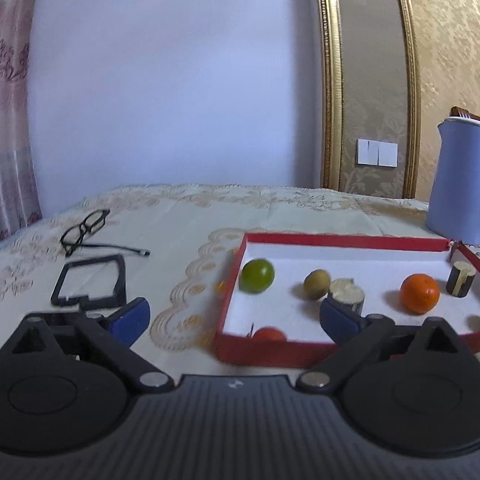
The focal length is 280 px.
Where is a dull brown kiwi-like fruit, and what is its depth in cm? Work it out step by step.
Location: (317, 282)
Edge pixels: (305, 292), (330, 275)
Span in the image = √((330 − 305)² + (292 − 275)²) = 30 px
Physical span ≈ 3.0 cm
Distance from the camera = focal length × physical span / span in the image = 280 × 3.0 / 30 = 28.0 cm
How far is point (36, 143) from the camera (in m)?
0.94
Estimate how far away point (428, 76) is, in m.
0.79
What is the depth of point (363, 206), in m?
0.57
